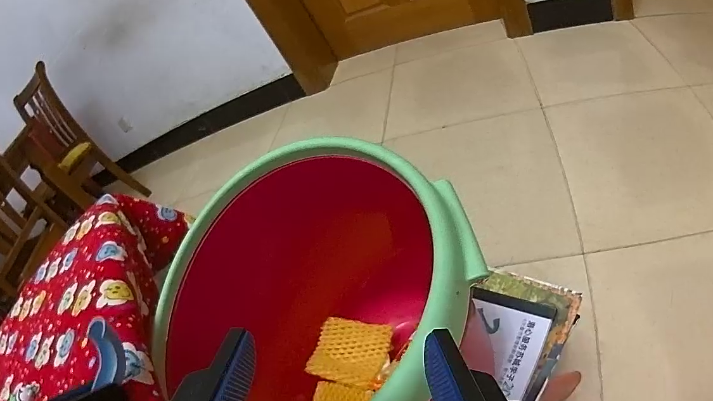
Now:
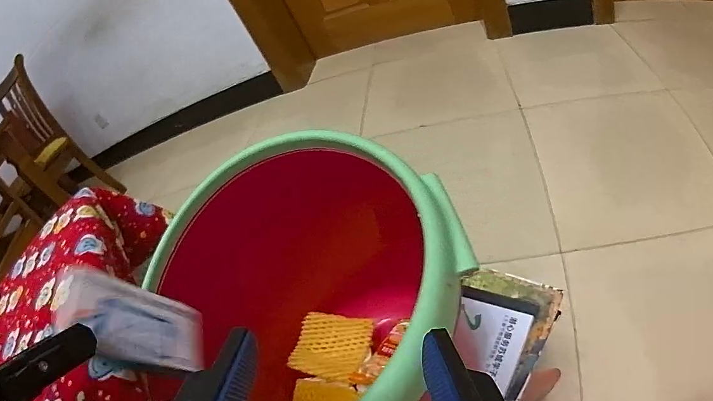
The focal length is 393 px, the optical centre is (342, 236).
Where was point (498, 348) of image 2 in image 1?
[516, 352]
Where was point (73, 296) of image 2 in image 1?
moved
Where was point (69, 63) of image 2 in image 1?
[91, 68]
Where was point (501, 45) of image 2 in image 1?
[521, 44]
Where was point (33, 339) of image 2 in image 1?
[56, 343]
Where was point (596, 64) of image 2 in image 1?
[616, 61]
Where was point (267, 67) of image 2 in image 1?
[288, 69]
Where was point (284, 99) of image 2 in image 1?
[307, 102]
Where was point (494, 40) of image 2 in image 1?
[514, 38]
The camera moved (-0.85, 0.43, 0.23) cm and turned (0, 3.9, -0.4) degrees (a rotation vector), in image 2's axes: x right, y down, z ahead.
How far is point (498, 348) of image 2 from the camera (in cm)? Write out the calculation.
Match in image 1: (516, 352)
Lens distortion: too large to triangulate
Estimated depth: about 37.4 cm
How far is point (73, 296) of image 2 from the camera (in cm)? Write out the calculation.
Match in image 1: it moved, so can't triangulate
Estimated depth: about 17.5 cm
